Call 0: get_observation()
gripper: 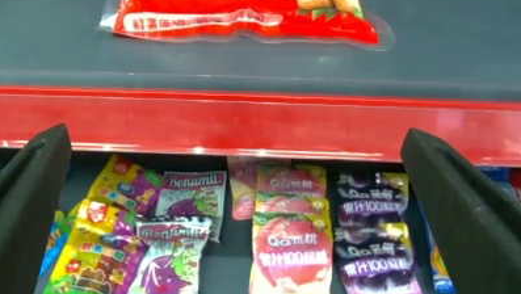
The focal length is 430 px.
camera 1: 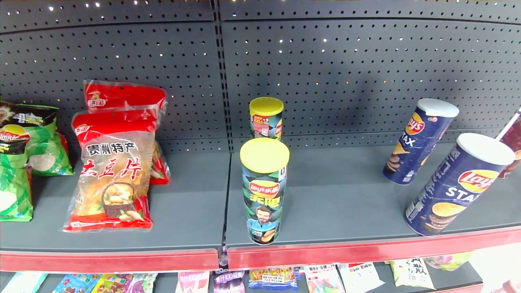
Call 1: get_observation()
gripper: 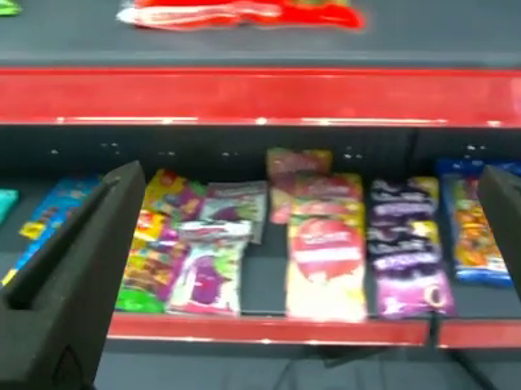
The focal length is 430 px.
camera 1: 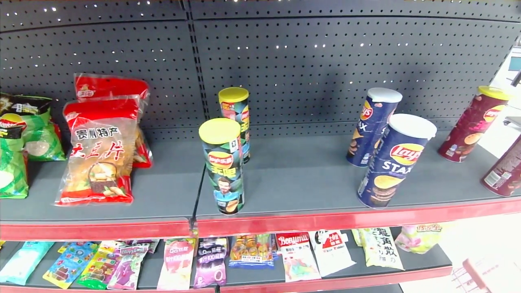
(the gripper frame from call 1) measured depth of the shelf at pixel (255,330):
0.631m
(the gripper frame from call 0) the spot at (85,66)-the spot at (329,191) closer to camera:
The spot at (85,66)
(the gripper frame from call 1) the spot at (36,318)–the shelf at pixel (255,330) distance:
0.582m
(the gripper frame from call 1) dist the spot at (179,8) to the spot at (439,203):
0.548m
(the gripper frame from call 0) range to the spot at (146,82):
0.261m
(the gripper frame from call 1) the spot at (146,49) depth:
0.325m
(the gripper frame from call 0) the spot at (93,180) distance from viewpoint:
0.693m
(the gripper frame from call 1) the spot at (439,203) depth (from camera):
0.718m
